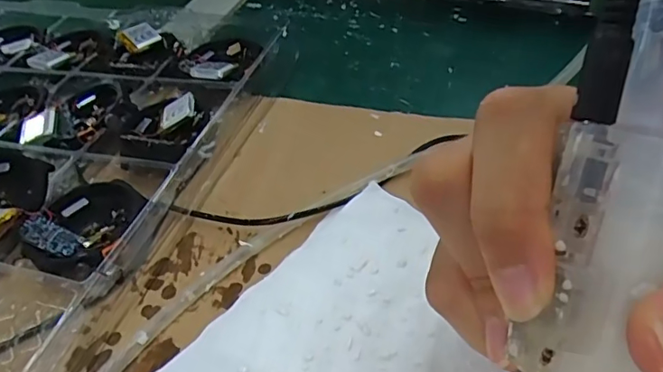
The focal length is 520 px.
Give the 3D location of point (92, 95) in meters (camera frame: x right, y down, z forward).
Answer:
(-0.142, -0.054, 0.307)

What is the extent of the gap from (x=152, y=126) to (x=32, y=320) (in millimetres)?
123

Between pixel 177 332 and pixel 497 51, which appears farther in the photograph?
pixel 497 51

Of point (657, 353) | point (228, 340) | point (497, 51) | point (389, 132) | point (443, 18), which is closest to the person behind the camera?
point (657, 353)

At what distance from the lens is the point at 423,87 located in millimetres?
331

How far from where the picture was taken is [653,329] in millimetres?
92

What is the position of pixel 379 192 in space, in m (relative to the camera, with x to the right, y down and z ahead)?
(0.024, 0.003, 0.252)

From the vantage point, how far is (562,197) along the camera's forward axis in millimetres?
105

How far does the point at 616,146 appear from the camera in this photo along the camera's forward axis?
104mm

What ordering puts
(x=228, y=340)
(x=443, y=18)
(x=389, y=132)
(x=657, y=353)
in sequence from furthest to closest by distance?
(x=443, y=18), (x=389, y=132), (x=228, y=340), (x=657, y=353)

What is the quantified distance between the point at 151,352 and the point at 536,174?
16.3 cm

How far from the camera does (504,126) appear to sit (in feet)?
0.36

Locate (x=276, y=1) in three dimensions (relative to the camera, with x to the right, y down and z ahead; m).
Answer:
(-0.046, -0.154, 0.432)

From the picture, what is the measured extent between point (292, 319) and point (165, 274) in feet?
0.21

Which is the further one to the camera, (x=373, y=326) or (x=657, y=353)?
(x=373, y=326)

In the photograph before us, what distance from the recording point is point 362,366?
0.19 meters

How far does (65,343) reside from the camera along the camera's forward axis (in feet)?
0.68

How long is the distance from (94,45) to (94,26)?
0.04m

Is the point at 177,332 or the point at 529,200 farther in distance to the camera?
the point at 177,332

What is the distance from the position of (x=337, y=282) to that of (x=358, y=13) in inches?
10.25

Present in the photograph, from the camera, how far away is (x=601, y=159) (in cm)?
10.4

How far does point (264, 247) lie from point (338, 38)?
20.3 centimetres

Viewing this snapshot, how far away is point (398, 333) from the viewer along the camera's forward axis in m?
0.20
